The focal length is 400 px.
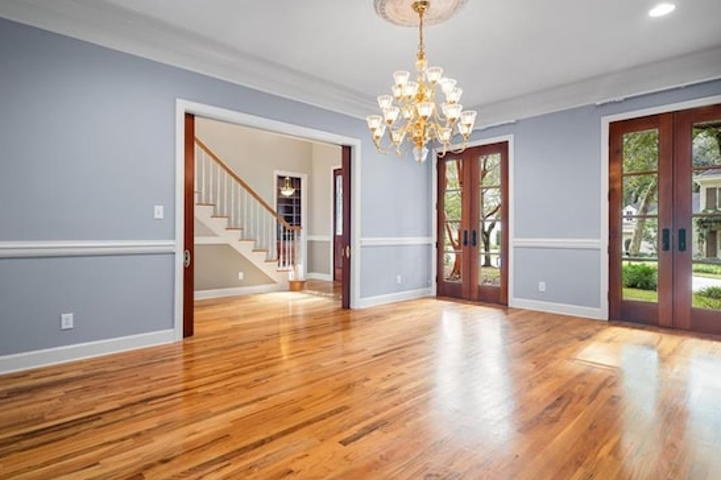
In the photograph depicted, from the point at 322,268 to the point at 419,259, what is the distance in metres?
3.40

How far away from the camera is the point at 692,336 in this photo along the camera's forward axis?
4.31m

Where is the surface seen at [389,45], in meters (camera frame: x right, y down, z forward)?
(0.28, -1.93, 3.89)

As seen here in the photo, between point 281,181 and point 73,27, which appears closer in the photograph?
point 73,27

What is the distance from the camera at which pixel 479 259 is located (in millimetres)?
6212

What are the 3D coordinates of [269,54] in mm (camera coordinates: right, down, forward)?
(-956, -1939, 4057)

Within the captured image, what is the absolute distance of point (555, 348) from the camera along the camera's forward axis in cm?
380

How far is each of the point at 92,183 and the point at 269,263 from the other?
162 inches

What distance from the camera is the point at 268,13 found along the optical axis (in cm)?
328

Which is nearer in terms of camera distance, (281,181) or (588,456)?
(588,456)

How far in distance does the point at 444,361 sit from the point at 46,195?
3.49 m

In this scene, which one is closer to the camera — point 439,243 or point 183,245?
point 183,245

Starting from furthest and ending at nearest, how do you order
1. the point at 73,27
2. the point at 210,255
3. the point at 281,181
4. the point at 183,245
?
the point at 281,181 → the point at 210,255 → the point at 183,245 → the point at 73,27

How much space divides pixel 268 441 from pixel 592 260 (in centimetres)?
461

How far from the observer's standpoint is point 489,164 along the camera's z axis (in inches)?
241

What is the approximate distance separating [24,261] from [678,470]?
4.27 m

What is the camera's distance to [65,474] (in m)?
1.75

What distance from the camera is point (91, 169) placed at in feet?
10.8

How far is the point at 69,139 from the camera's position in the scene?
3159mm

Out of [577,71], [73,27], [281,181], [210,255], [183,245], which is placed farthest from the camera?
[281,181]

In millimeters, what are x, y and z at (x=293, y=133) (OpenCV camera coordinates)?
(-835, -1311, 4829)

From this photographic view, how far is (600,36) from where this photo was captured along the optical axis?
12.4 feet

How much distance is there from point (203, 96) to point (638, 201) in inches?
200
